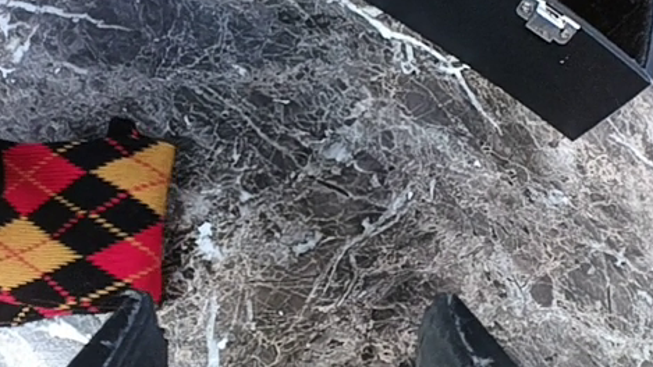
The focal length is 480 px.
Prompt: Determine whether a 10 cm forward translation of the gripper moves the fingertips beyond the point level with the small silver latch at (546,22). Answer yes or no.
Response: no

Prompt: Which way along the left-right axis of the frame is the small silver latch from the hand?
Response: right

